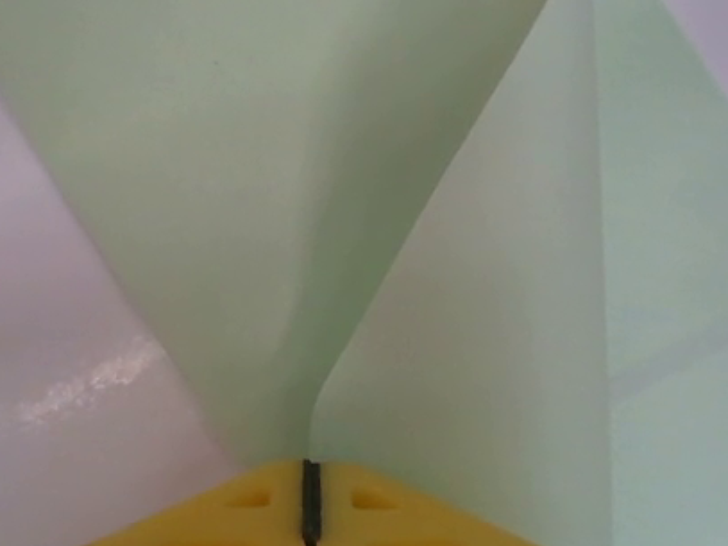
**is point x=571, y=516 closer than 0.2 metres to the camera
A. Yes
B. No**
A

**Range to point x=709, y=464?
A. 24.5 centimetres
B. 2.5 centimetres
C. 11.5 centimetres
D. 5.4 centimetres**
C

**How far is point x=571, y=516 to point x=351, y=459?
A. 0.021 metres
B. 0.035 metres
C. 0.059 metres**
B

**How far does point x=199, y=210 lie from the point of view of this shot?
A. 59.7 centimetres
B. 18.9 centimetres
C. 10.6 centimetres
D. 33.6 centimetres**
C

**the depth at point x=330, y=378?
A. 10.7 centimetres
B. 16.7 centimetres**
A

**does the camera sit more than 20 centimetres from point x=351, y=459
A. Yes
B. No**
B

